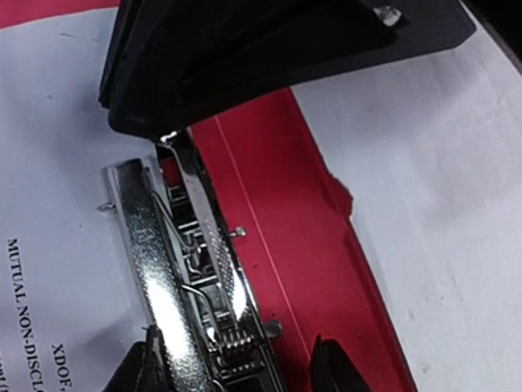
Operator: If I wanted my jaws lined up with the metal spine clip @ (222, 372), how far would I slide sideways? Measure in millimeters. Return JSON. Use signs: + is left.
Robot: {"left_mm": 2}
